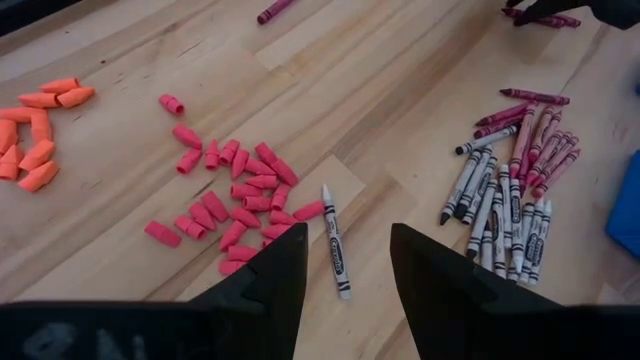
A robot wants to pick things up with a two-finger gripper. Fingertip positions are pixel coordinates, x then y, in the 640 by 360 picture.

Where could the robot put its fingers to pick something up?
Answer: [[156, 117], [185, 94]]

